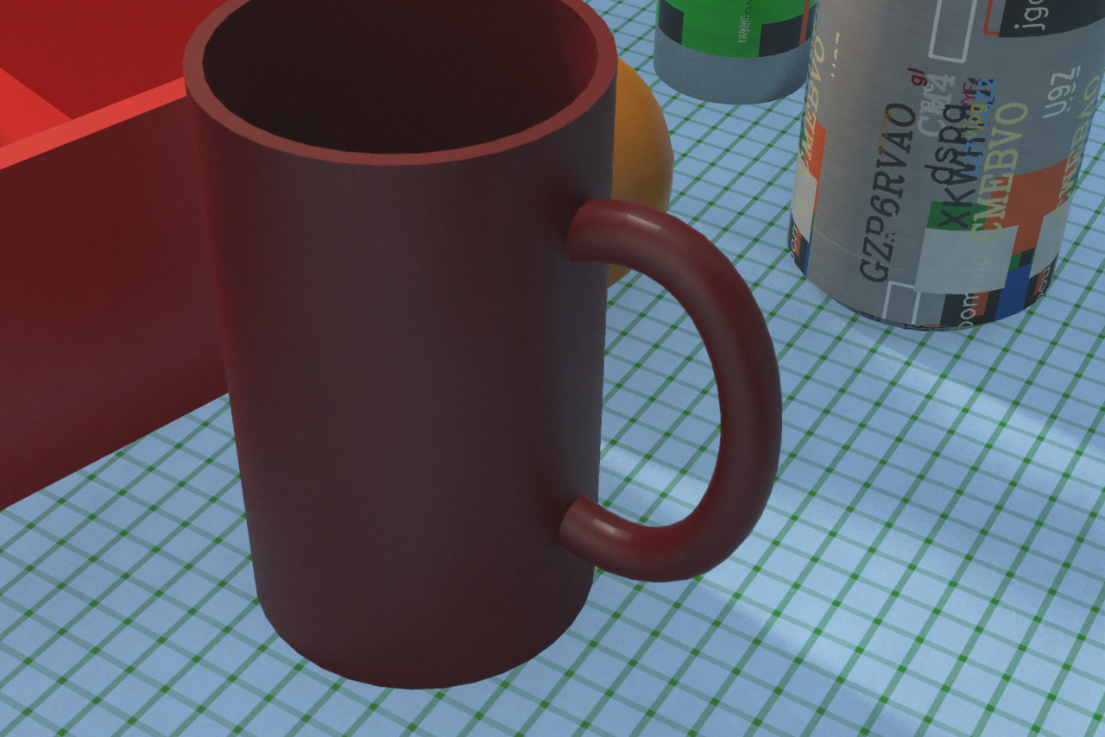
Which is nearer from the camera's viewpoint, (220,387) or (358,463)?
(358,463)

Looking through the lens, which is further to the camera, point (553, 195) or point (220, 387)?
point (220, 387)

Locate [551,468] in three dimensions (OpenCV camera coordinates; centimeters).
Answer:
(0.0, 1.7, 28.3)

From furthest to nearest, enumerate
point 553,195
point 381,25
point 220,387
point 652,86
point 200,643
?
point 652,86 → point 220,387 → point 200,643 → point 381,25 → point 553,195

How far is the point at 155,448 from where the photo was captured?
0.354 meters

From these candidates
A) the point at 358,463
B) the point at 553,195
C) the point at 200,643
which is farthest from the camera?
the point at 200,643

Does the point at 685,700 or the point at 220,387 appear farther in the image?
the point at 220,387

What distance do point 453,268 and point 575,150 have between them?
0.025 m

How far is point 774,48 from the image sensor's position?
46.2 cm

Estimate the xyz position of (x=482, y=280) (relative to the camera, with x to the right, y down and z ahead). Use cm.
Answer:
(-1.1, -1.3, 24.9)

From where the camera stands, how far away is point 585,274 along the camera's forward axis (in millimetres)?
266

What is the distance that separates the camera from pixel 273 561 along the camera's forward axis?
0.981 feet

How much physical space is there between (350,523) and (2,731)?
76mm

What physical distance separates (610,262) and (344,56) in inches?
2.73

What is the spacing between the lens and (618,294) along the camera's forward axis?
1.310 ft

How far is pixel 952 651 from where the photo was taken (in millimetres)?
313

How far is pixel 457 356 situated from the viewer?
0.256 meters

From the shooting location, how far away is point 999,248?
1.211 feet

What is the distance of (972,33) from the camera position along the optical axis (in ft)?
1.099

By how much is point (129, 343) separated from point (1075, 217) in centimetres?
24.1

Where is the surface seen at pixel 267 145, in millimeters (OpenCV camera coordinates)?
(-41, -32, 236)

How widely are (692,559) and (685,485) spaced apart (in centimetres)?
6.8

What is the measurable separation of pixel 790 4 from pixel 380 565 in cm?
23.7
